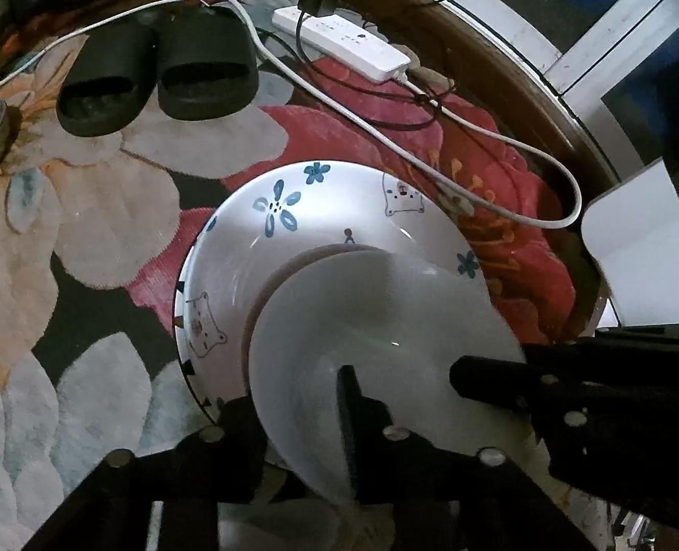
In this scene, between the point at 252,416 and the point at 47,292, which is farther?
the point at 47,292

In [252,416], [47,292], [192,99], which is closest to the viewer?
[252,416]

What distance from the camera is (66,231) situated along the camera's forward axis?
0.17 metres

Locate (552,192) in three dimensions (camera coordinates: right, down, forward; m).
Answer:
(0.342, -0.135, 0.409)

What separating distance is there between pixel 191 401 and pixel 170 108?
0.783 ft

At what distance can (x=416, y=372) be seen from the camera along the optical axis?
0.14 meters

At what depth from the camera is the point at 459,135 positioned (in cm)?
35.4

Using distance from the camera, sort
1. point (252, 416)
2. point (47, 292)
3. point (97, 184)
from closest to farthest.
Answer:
point (252, 416), point (47, 292), point (97, 184)

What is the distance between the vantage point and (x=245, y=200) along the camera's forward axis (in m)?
0.17

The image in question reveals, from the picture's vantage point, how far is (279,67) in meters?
0.27

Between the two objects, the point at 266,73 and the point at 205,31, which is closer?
the point at 205,31

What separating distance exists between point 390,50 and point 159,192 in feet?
1.12

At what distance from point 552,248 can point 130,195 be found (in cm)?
46.9

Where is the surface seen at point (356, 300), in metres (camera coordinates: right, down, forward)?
(0.007, 0.011, 0.137)

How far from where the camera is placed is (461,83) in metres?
0.42

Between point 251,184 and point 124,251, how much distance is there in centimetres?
10.6

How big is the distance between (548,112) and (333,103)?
34.2 cm

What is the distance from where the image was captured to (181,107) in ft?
0.72

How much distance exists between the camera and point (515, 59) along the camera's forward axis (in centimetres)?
35.0

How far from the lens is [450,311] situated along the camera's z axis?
14.2 centimetres

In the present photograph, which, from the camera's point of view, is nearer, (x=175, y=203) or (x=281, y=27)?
(x=175, y=203)

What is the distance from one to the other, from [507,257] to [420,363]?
0.23 meters

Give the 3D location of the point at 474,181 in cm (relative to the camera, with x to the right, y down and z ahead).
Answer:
(15.7, -11.0, 33.2)
